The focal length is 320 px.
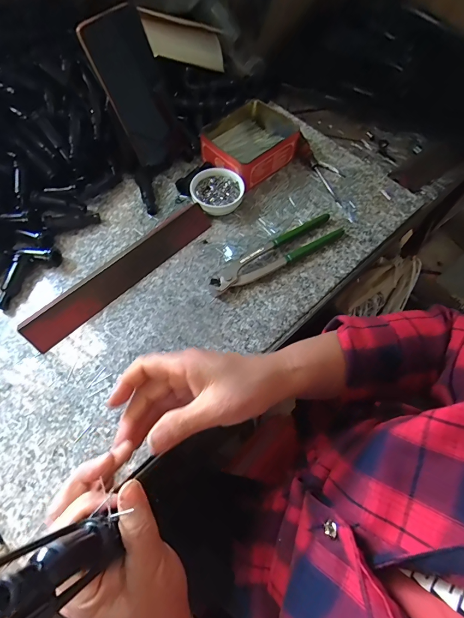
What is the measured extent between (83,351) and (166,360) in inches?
6.29

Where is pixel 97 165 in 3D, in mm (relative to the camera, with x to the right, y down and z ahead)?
(-193, -207, 466)

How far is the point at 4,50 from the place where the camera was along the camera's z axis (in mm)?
407

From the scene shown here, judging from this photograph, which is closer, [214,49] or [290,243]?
[290,243]

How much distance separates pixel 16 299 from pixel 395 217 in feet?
1.70

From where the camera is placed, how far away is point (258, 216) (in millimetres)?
462

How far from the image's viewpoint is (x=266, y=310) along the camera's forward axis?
0.39m

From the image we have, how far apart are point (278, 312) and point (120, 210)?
0.880ft

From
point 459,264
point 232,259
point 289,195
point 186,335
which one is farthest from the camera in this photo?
point 459,264

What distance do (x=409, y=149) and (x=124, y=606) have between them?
0.71m

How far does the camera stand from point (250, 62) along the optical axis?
0.60 metres

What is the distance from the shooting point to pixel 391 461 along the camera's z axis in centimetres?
22.7

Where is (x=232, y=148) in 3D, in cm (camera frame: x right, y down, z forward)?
(0.1, -25.4, 51.0)

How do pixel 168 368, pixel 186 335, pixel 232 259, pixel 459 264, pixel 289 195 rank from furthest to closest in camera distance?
pixel 459 264, pixel 289 195, pixel 232 259, pixel 186 335, pixel 168 368

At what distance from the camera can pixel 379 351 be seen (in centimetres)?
29.5

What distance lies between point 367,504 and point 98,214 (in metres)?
0.45

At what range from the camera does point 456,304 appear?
1.24 m

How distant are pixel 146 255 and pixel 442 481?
38.9cm

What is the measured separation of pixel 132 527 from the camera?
0.631 ft

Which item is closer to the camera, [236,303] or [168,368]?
[168,368]

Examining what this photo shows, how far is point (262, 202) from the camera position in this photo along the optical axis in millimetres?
471

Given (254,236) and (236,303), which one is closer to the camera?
(236,303)

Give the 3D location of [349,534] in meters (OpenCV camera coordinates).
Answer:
(0.078, 0.149, 0.210)
